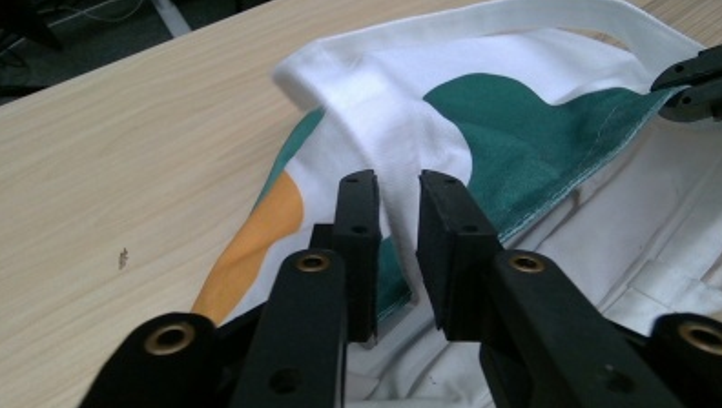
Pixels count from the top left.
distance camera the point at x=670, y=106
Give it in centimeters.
around 16.7 cm
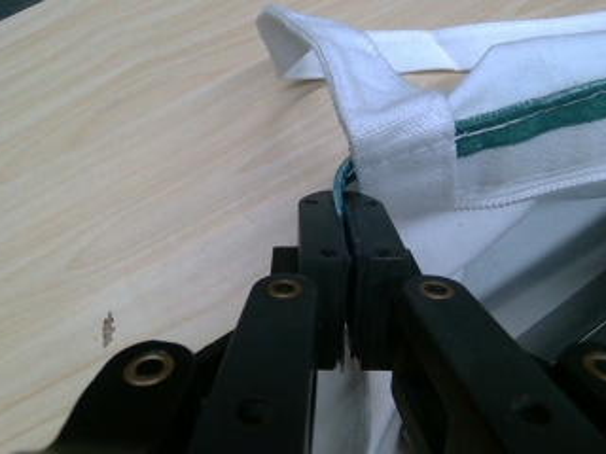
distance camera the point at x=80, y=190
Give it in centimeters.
around 22.2 cm
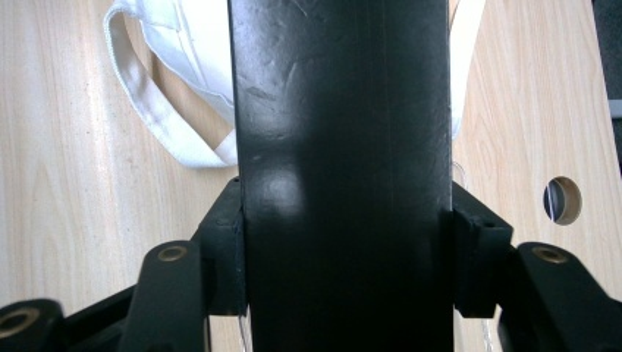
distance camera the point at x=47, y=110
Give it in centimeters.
around 22.3 cm
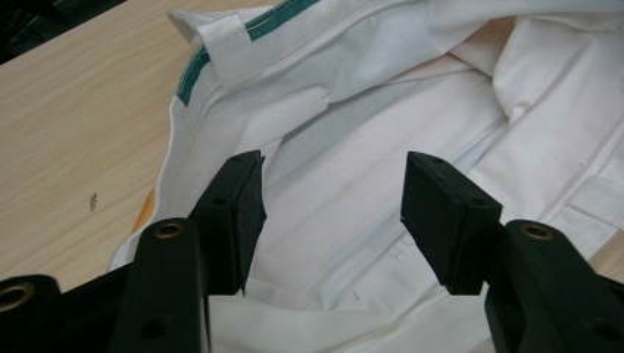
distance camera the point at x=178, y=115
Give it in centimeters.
around 14.7 cm
